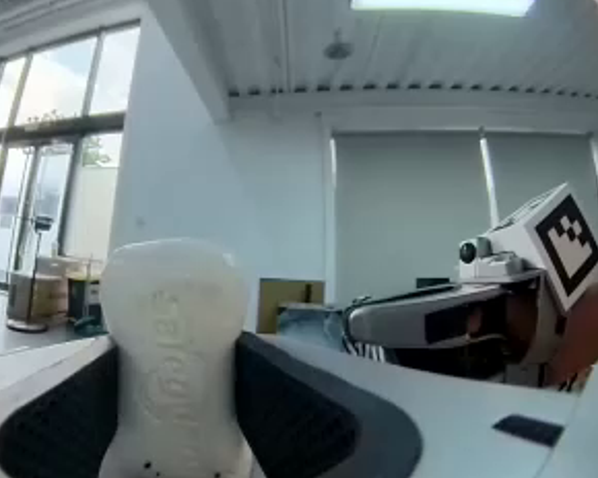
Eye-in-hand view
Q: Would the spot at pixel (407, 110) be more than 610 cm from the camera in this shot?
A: no
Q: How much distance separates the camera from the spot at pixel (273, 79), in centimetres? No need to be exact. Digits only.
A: 288
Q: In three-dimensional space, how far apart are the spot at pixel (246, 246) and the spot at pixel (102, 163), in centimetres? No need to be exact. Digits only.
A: 220
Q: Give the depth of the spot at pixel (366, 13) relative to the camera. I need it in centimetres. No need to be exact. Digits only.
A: 202
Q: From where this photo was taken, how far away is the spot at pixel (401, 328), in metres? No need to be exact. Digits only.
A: 0.22
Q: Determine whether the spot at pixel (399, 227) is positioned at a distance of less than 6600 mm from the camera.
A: yes
